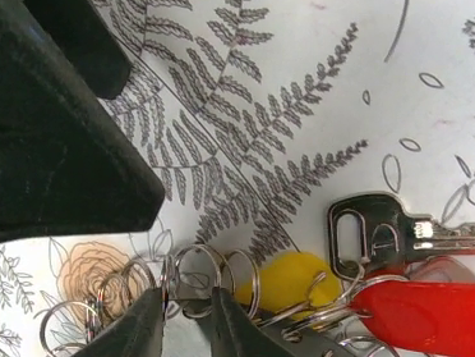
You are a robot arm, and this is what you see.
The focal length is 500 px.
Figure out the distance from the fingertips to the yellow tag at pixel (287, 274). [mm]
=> 31mm
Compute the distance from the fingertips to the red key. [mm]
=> 74mm
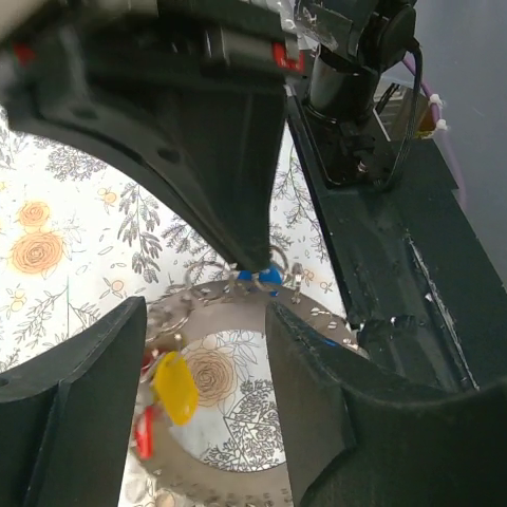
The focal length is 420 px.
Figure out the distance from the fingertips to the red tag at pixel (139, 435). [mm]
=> 105mm
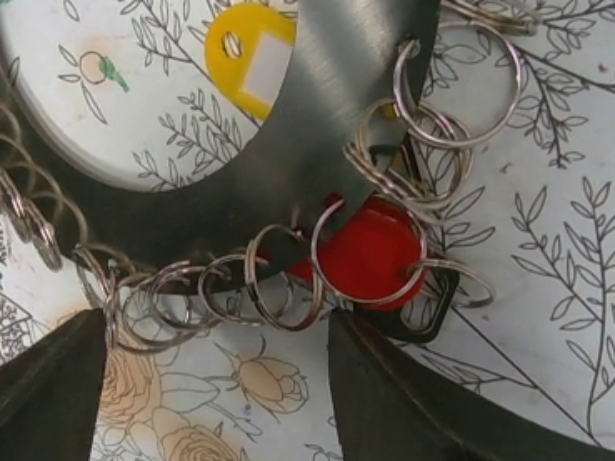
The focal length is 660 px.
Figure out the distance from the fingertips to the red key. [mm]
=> 38mm
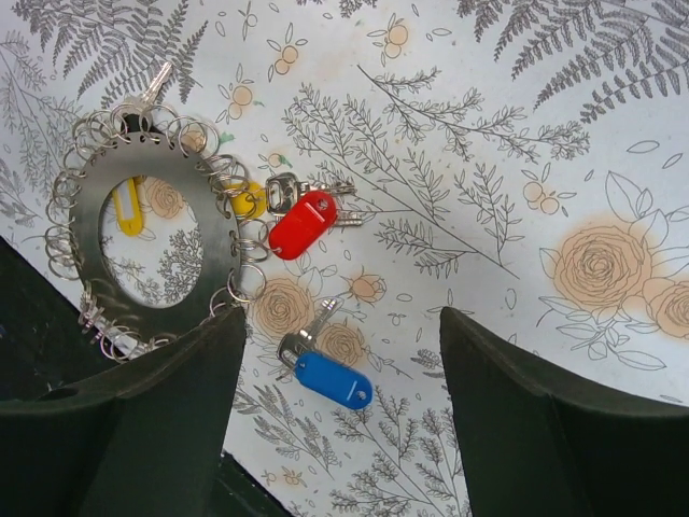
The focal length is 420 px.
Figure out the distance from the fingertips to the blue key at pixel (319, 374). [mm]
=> 111mm
